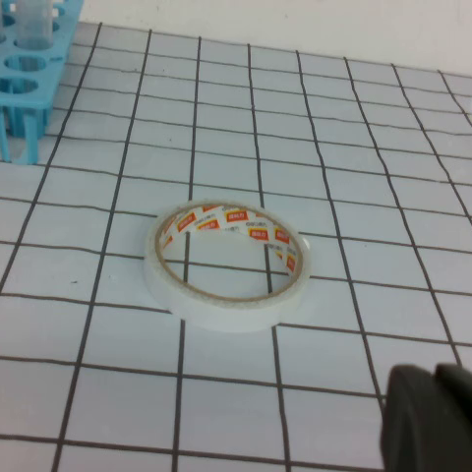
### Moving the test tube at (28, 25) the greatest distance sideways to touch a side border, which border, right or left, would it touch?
Right

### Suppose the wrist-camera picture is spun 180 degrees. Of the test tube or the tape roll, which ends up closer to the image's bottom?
The test tube

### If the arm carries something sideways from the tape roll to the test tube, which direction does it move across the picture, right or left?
Left

